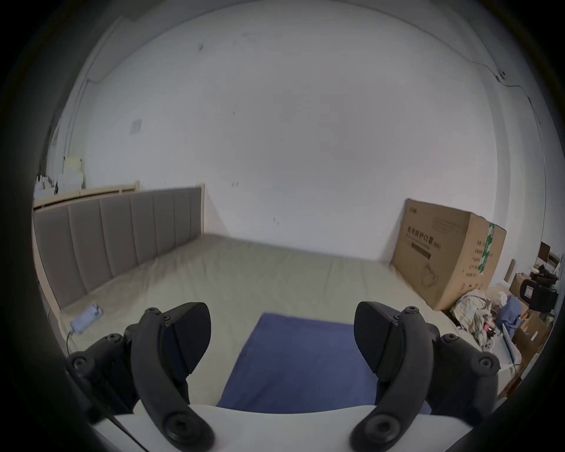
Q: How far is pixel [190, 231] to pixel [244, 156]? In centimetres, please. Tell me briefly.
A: 65.0 cm or so.
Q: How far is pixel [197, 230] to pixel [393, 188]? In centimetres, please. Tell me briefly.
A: 146.7 cm or so.
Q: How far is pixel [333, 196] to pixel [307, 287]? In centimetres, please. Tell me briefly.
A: 64.1 cm or so.
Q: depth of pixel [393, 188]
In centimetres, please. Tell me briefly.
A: Looks like 99.1 cm.
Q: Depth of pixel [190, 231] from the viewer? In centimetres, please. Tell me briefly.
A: 106.6 cm, roughly.
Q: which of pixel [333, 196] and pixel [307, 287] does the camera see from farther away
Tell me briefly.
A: Farther: pixel [333, 196]
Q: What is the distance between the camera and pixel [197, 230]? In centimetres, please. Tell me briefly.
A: About 114.9 cm.
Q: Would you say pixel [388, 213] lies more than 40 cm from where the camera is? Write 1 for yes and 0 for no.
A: 1
